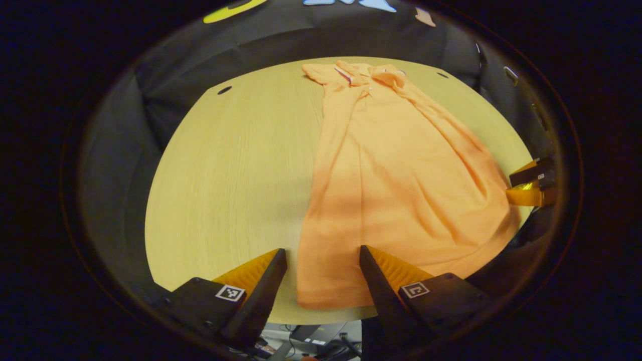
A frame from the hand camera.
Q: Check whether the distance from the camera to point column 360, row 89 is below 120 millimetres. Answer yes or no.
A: No
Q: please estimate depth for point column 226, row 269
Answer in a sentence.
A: The depth of point column 226, row 269 is 144 millimetres.
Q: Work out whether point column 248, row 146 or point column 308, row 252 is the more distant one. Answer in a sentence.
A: Of the pair point column 248, row 146 and point column 308, row 252, the one farther out is point column 248, row 146.
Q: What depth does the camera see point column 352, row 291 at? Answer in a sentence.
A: In camera coordinates, point column 352, row 291 has a depth of 126 millimetres.
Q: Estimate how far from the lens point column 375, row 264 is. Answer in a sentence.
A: The estimated depth of point column 375, row 264 from the camera is 104 millimetres.
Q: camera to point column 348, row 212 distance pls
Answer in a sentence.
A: In this image, the depth of point column 348, row 212 is roughly 168 millimetres.
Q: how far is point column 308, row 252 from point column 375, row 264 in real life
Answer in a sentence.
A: The distance separating point column 375, row 264 and point column 308, row 252 is roughly 72 millimetres.
